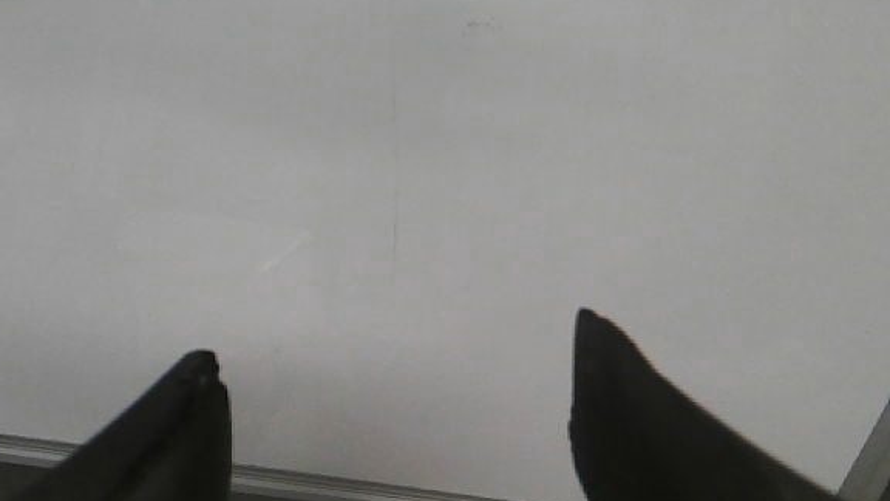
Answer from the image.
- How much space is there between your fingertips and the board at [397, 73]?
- From the end effector fingertips to the board at [397, 73] it is 7.7 in.
